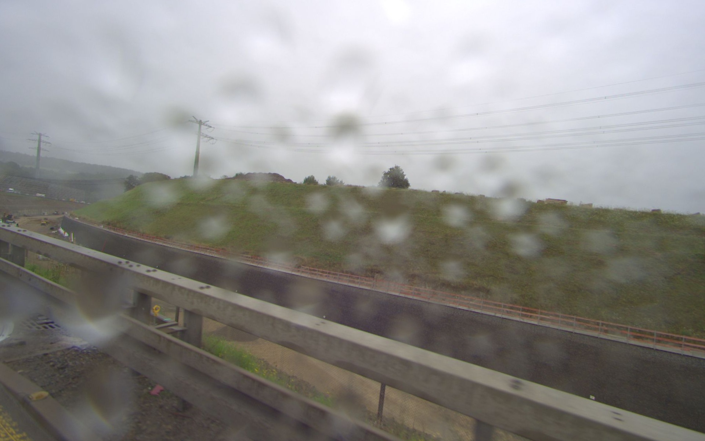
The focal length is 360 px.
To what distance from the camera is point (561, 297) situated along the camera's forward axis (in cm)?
3814

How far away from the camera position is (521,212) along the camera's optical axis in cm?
5669

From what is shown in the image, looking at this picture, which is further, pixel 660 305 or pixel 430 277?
pixel 430 277

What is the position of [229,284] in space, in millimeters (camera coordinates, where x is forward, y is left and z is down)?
(61742, 21208, 8949)

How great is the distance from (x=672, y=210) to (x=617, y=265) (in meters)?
17.2

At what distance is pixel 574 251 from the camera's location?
43796 mm

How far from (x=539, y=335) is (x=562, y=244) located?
15.8 meters

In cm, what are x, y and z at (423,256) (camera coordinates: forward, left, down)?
(5026, -966, 350)

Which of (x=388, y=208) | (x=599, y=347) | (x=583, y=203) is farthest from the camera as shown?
(x=388, y=208)

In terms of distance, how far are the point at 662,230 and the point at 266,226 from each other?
209ft

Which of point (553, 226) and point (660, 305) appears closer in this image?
point (660, 305)

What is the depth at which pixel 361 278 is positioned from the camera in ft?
164

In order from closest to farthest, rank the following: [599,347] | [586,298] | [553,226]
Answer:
[599,347] → [586,298] → [553,226]

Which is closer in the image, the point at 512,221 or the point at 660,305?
the point at 660,305

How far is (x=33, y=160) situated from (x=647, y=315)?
4392cm

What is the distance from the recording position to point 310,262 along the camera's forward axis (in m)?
56.6

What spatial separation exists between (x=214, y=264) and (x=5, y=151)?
63955 mm

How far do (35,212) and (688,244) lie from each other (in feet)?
179

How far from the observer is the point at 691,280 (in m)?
36.0

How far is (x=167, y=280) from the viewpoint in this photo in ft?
226

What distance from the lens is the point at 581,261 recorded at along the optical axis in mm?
42068

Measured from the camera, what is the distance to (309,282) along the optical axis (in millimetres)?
51403

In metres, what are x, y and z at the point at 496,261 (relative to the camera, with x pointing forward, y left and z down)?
(45.70, -17.97, 3.74)
